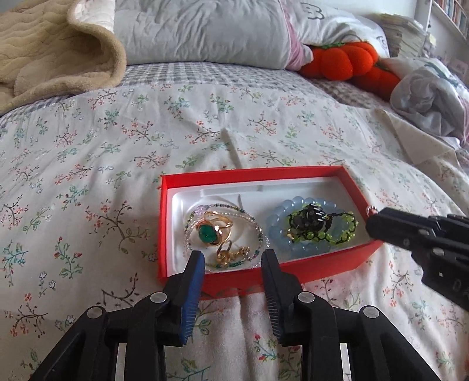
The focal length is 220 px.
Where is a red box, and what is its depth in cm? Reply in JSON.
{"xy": [241, 282], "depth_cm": 13.9}
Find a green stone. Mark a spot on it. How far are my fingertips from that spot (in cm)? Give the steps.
Where the fingertips would meet: at (234, 253), depth ≈ 13.1 cm
Green stone: at (207, 233), depth ≈ 15.5 cm
Forward = object depth - fingertip depth = 15.5 - 13.1 = 2.4 cm
Right of the fingertips ≈ -2.0 cm
Down from the fingertips ≈ -0.8 cm
Distance = √(forward² + right² + down²) = √(2.4² + (-2.0)² + (-0.8)²) = 3.2 cm
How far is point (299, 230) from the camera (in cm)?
16.5
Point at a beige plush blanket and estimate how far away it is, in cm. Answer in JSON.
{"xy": [82, 54], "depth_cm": 40.7}
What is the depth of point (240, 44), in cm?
53.4
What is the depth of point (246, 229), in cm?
17.3
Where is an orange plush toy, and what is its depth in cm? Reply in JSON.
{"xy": [352, 61], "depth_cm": 57.8}
